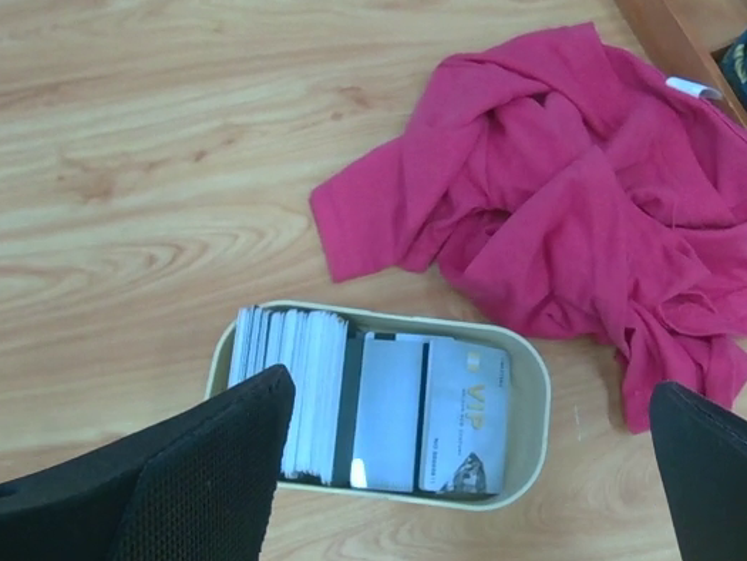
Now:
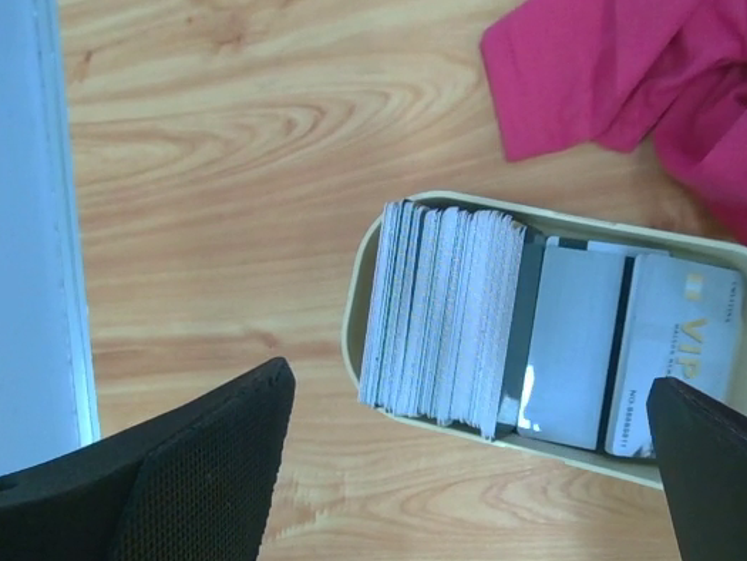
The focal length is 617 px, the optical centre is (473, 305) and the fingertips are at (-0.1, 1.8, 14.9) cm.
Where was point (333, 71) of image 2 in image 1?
[190, 219]
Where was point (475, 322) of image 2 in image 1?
[313, 393]
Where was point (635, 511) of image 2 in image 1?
[449, 547]
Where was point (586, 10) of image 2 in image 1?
[386, 177]
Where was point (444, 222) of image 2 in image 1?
[286, 321]
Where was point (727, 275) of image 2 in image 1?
[496, 353]
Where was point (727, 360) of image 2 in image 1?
[503, 414]
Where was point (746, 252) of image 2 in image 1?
[506, 332]
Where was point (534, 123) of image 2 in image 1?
[352, 253]
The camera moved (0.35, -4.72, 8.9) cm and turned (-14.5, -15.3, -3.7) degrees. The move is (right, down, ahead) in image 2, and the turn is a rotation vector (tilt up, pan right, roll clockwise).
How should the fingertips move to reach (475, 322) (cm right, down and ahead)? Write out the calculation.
In image 1: (313, 393)
Lens distortion: small
Without the rotation = (313, 393) rotated by (14.5, 15.3, 3.7) degrees = (482, 230)
Shift in y = 230 - 322 = -92 px
Pixels from centre = 230 - 305 = -75 px
Depth = (focal length * move down - pixels from centre * move ahead) / shift = (617 * (-4.72) - (-75) * 8.9) / (-92) = (-2912.24 - (-667.5)) / (-92) = -2244.74 / (-92) = 24.4 cm
Right of the camera = (x - centre x) * depth / focal length = (475 - 473) * 24.4 / 617 = 0.1 cm
Down from the camera = (y - centre y) * depth / focal length = (322 - 305) * 24.4 / 617 = 0.7 cm
From the fingertips = (right, down, depth) - fingertips = (0.1, 0.7, 24.4) - (-0.1, 1.8, 14.9) = (0.2, -1.1, 9.5) cm
Between the fingers? no
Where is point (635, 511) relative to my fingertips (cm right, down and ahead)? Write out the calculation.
In image 1: (449, 547)
Lens distortion: small
Without the rotation = (449, 547) rotated by (14.5, 15.3, 3.7) degrees = (603, 386)
Shift in y = 386 - 511 = -125 px
Pixels from centre = 386 - 305 = 81 px
Depth = (focal length * move down - pixels from centre * move ahead) / shift = (617 * (-4.72) - 81 * 8.9) / (-125) = (-2912.24 - 720.9) / (-125) = -3633.14 / (-125) = 29.1 cm
Right of the camera = (x - centre x) * depth / focal length = (635 - 473) * 29.1 / 617 = 7.6 cm
Down from the camera = (y - centre y) * depth / focal length = (511 - 305) * 29.1 / 617 = 9.7 cm
From the fingertips = (right, down, depth) - fingertips = (7.6, 9.7, 29.1) - (-0.1, 1.8, 14.9) = (7.7, 7.9, 14.2) cm
Between the fingers? no
